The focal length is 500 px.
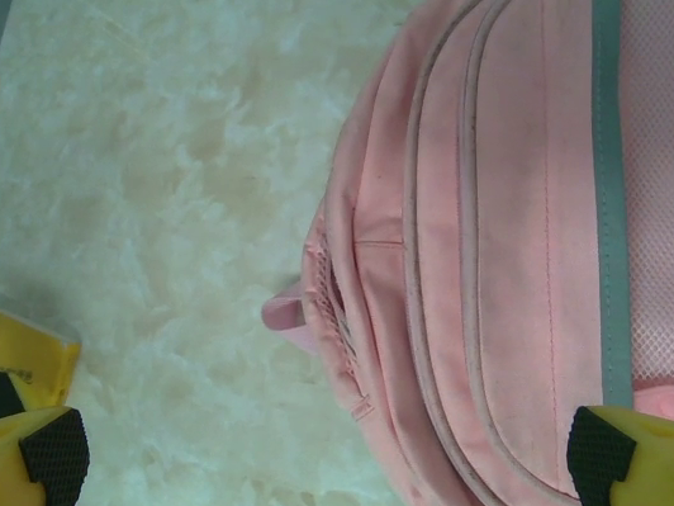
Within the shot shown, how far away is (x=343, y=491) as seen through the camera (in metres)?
0.293

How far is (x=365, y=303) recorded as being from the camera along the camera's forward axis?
0.771ft

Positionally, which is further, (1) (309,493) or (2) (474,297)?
(1) (309,493)

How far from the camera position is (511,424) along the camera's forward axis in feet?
0.674

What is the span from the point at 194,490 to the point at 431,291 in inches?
9.12

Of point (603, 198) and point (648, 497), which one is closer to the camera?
point (648, 497)

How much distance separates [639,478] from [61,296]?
1.511 ft

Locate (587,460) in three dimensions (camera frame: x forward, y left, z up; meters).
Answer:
(0.090, -0.045, -0.037)

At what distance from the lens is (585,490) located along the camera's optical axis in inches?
3.59

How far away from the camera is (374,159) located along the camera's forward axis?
241 millimetres

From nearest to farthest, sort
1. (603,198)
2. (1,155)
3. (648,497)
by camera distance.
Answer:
(648,497)
(603,198)
(1,155)

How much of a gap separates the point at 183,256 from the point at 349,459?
0.629ft

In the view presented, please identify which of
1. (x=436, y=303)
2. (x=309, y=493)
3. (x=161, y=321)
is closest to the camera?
(x=436, y=303)

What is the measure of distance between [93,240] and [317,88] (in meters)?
0.238

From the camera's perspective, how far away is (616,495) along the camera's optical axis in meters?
0.082

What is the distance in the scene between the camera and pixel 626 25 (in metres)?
0.196

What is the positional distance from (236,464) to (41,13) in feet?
1.711

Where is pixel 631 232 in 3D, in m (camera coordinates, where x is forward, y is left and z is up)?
(0.188, -0.110, 0.008)

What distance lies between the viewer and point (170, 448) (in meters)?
0.353

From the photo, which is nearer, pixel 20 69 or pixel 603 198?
pixel 603 198

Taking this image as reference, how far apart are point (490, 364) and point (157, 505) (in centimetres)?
27.1

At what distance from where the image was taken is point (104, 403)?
38.9 centimetres

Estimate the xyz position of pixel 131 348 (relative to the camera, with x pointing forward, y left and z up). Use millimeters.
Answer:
(387, 161, -74)
